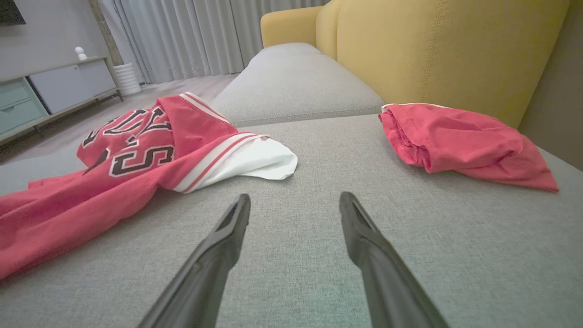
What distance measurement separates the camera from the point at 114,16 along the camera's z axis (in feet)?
9.156

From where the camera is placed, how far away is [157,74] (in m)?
3.392

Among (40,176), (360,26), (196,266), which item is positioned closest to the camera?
(196,266)

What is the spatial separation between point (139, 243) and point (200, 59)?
3855mm

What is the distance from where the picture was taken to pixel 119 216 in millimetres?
206

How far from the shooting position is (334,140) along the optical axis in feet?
1.083

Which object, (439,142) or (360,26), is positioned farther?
(360,26)

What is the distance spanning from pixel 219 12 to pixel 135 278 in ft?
12.375

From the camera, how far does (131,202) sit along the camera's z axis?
0.208 meters

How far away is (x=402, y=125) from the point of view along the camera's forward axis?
266 millimetres

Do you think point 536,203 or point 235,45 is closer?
point 536,203

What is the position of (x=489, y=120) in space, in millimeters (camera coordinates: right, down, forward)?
(257, -81, 284)

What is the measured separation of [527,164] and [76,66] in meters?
3.065

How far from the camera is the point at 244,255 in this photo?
183 mm

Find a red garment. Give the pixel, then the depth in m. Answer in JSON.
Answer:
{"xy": [460, 140], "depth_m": 0.241}

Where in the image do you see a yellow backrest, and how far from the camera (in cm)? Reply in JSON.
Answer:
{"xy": [447, 50], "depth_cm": 46.9}

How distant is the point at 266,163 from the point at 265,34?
2.748 m

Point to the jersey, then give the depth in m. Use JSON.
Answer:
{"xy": [137, 150], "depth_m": 0.233}

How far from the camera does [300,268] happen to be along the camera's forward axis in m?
0.172

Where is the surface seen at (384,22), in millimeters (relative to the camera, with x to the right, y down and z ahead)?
(277, -481, 663)
